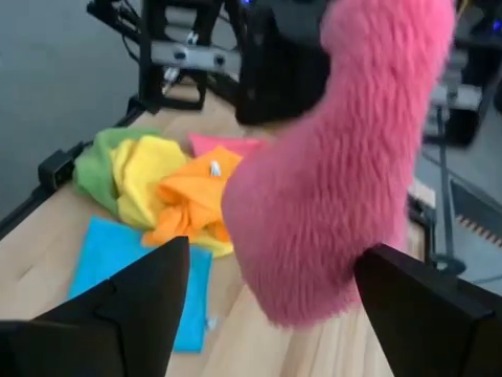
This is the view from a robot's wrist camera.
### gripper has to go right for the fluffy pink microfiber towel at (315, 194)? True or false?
True

